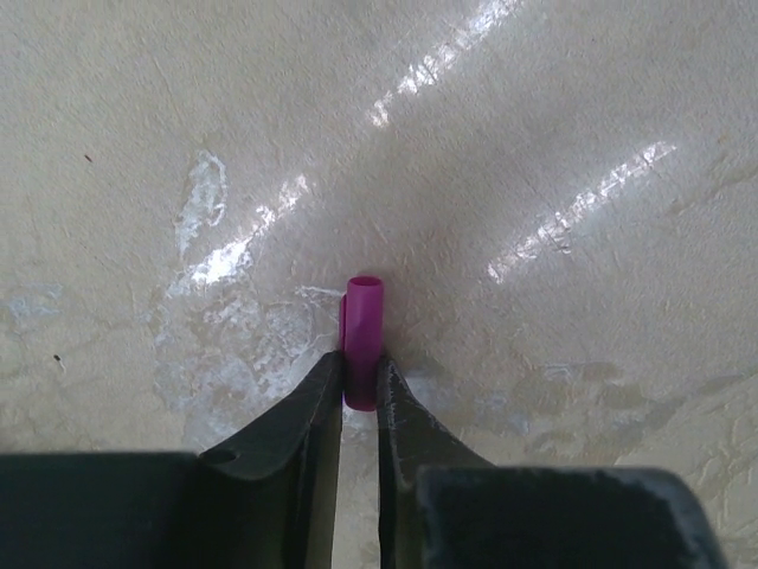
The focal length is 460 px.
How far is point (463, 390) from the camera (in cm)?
15.1
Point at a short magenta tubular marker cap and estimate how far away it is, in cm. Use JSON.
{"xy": [363, 331], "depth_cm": 13.8}
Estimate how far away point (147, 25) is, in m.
0.125
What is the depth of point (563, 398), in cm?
14.9
